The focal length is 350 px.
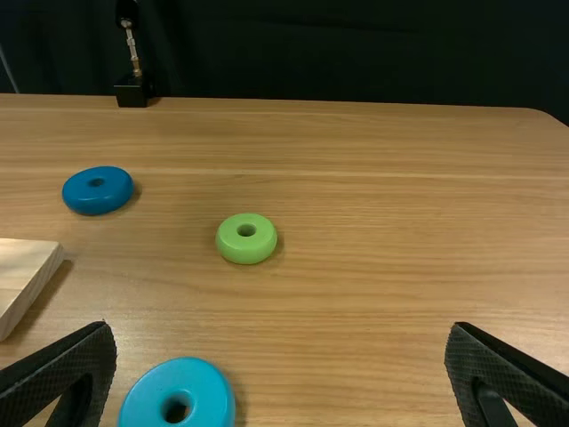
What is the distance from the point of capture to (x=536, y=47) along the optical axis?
626 mm

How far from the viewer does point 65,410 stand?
0.265 ft

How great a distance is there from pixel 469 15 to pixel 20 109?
76.4cm

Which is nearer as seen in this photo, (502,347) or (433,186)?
(502,347)

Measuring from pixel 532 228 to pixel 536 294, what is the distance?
94 millimetres

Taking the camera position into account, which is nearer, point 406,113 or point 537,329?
point 537,329

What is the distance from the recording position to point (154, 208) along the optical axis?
35.3 cm

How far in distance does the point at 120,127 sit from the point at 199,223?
0.256 metres

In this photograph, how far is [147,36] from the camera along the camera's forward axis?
64.0 cm

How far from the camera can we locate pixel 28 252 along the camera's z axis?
274 mm

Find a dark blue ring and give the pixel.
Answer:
(98,189)

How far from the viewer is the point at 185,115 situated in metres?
0.529

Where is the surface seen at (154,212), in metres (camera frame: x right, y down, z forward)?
(-0.126, -0.003, 0.348)

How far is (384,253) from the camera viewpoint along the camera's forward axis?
31.2 centimetres

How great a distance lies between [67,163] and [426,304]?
1.388 ft

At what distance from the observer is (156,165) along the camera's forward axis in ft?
1.366

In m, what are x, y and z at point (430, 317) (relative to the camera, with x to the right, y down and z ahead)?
(0.115, 0.078, 0.261)

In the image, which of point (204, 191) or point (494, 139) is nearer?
point (204, 191)
